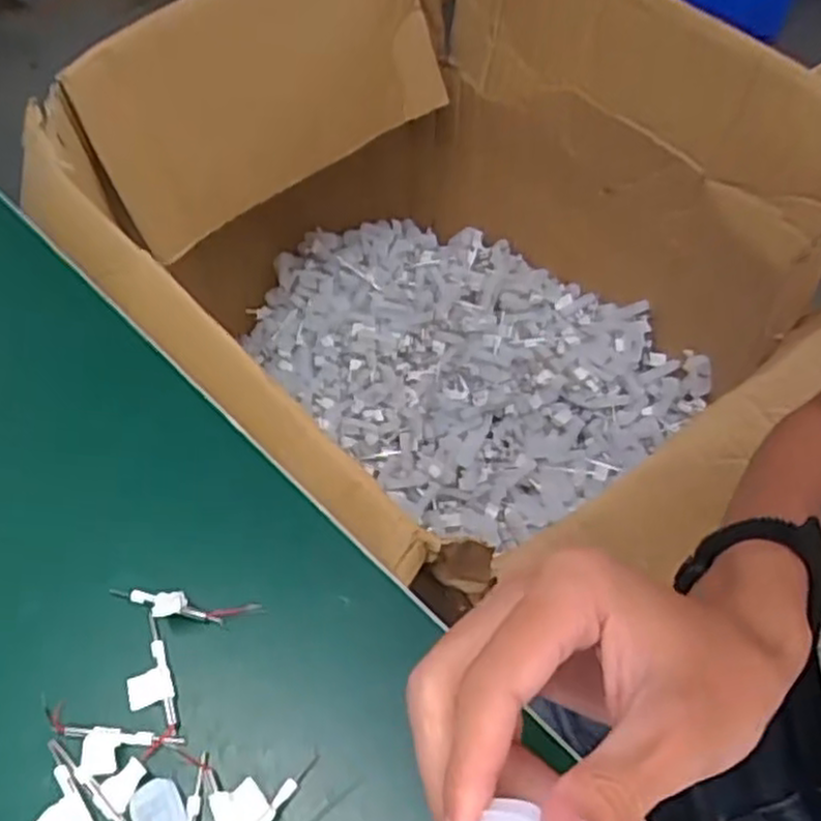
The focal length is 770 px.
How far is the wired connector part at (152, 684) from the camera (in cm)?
34.7
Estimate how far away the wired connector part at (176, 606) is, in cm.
36.5
